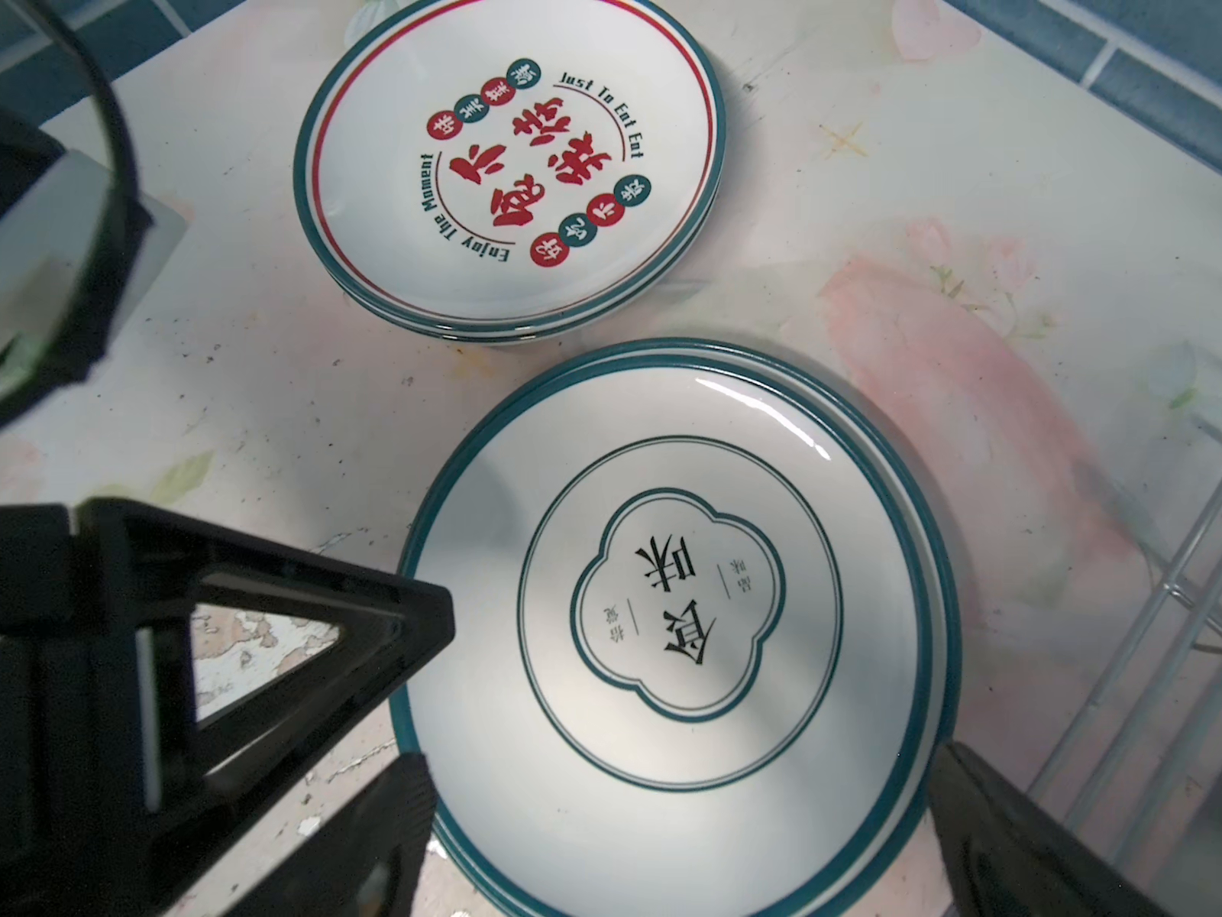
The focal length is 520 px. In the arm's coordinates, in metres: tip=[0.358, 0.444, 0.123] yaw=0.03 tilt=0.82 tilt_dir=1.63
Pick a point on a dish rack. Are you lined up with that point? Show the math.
Dish rack: at (1188, 835)
Where the gripper would land, going straight down: (676, 731)
Gap right in the image ≈ 0.179 m
Gap up in the image ≈ -0.033 m
Image right, in the arm's axes = (cos(yaw), sin(yaw)) = (cos(0.03), sin(0.03)) = (1.000, 0.030)
Image up, in the arm's axes = (-sin(yaw), cos(yaw)) = (-0.030, 1.000)
Move = gap right × image right + gap up × image up = 0.179 × (1.000, 0.030) + (-0.033) × (-0.030, 1.000) = (0.180, -0.028) m
Goal = tip + move = (0.358, 0.444) + (0.180, -0.028) = (0.538, 0.416) m
Distance to move = √(0.180² + (-0.028)²) = 0.182 m
Lined up (within 0.02 m)? 0.182 ≥ 0.02, so no
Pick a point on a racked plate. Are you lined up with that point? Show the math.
Racked plate: at (511, 144)
Where the gripper would land, going straight down: (676, 731)
Gap right in the image ≈ -0.081 m
Gap up in the image ≈ 0.257 m
Image right, in the arm's axes = (cos(yaw), sin(yaw)) = (cos(0.03), sin(0.03)) = (1.000, 0.030)
Image up, in the arm's axes = (-sin(yaw), cos(yaw)) = (-0.030, 1.000)
Move = gap right × image right + gap up × image up = -0.081 × (1.000, 0.030) + 0.257 × (-0.030, 1.000) = (-0.089, 0.255) m
Goal = tip + move = (0.358, 0.444) + (-0.089, 0.255) = (0.269, 0.699) m
Distance to move = √((-0.089)² + 0.255²) = 0.270 m
Lined up (within 0.02 m)? 0.270 ≥ 0.02, so no
